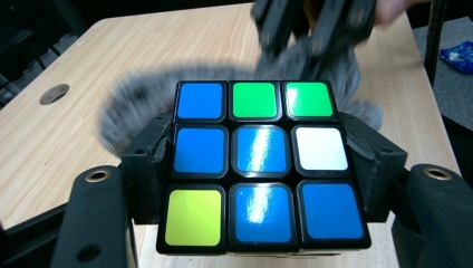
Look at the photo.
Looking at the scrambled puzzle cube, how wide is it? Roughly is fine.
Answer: 6 centimeters
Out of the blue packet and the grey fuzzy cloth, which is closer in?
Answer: the grey fuzzy cloth
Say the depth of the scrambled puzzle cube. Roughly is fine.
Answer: 7 centimeters
